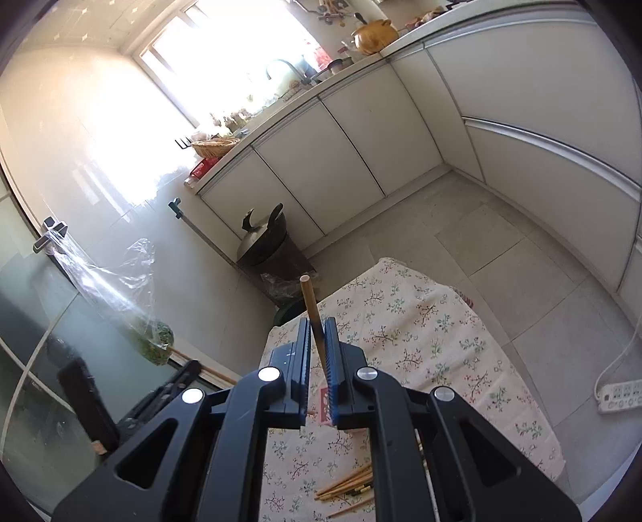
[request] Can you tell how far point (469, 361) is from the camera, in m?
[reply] ~0.353 meters.
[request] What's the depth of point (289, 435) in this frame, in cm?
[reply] ~46.6 centimeters.
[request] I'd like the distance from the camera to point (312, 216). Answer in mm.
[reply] ~1336 millimeters.
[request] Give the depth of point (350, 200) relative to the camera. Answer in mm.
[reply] ~1293 millimeters.
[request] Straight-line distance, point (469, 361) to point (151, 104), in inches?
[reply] ~80.3 inches.
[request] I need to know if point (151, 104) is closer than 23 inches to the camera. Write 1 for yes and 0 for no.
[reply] 0
